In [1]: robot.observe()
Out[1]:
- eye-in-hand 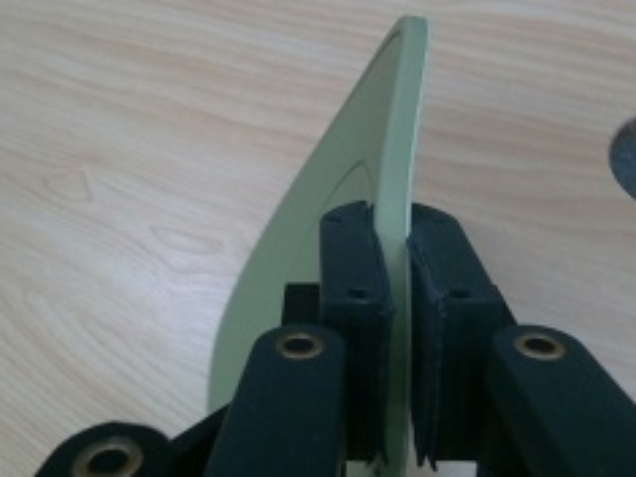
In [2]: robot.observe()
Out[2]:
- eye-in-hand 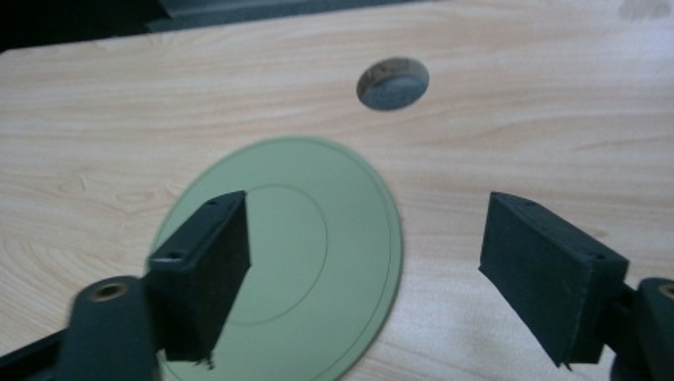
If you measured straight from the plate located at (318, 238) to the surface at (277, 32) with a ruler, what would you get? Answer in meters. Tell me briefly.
Just about 0.202 m.

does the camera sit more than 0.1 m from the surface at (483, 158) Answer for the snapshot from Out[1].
Yes

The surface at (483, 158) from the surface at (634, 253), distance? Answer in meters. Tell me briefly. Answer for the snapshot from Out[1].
Estimated: 0.069 m.

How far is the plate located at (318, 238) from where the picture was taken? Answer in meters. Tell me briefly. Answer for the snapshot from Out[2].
About 0.196 m.

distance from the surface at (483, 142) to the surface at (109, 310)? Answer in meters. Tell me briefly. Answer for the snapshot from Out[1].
Around 0.173 m.

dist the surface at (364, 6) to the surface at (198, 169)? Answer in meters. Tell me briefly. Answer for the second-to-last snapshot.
They're about 0.120 m apart.

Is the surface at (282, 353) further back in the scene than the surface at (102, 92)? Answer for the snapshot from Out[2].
No

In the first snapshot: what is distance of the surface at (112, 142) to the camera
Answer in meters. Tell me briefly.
0.290 m or so.

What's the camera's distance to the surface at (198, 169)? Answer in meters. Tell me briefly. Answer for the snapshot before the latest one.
Roughly 0.273 m.

